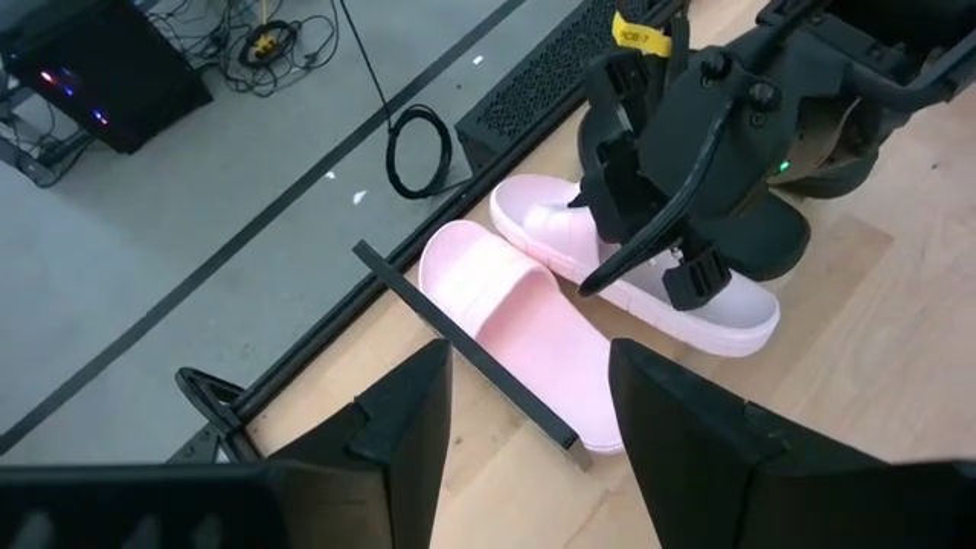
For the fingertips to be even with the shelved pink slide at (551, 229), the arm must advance 314 mm.
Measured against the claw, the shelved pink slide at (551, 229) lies right.
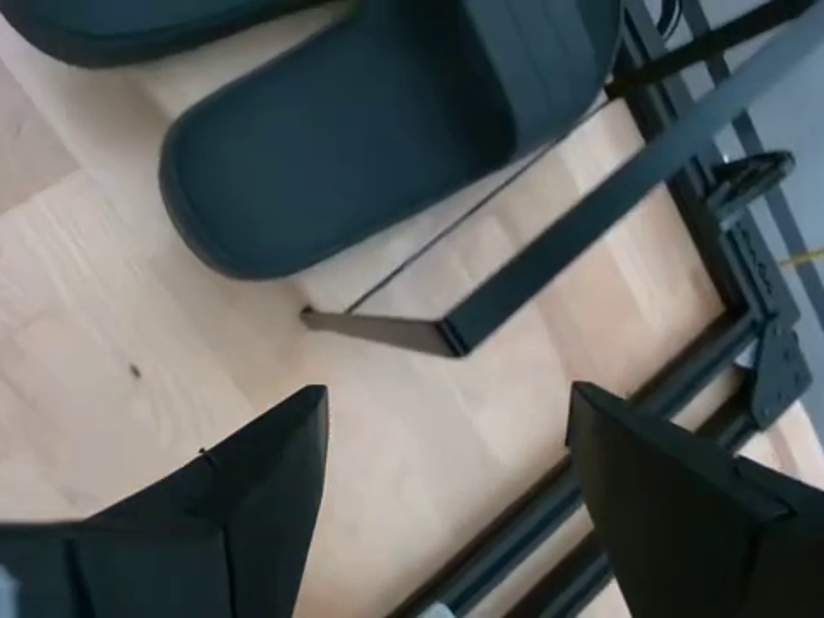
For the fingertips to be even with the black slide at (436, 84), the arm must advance 158 mm.
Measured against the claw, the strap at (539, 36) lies right.
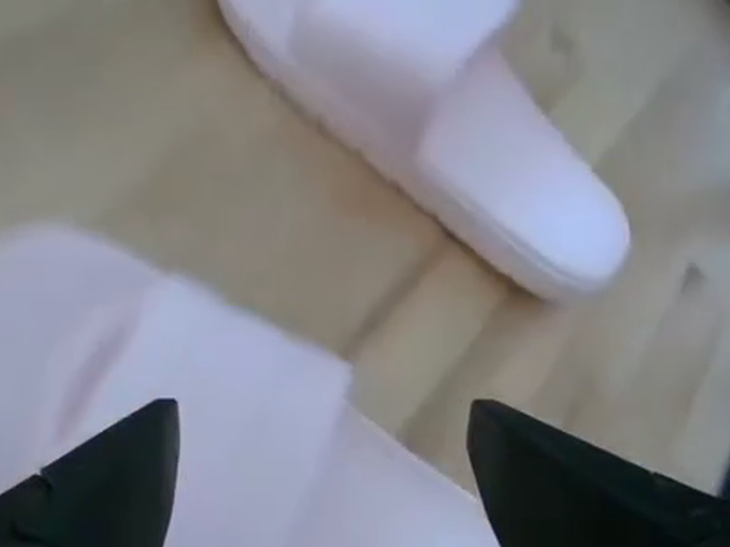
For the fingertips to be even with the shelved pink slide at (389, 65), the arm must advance 165 mm.
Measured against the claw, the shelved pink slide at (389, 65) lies right.
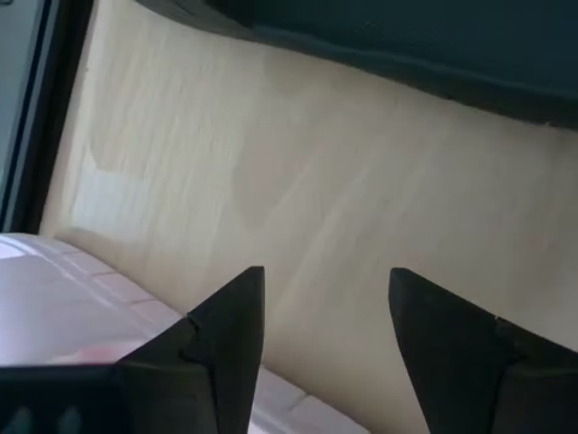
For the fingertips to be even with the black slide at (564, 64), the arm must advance 35 mm.
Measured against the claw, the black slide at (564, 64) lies right.
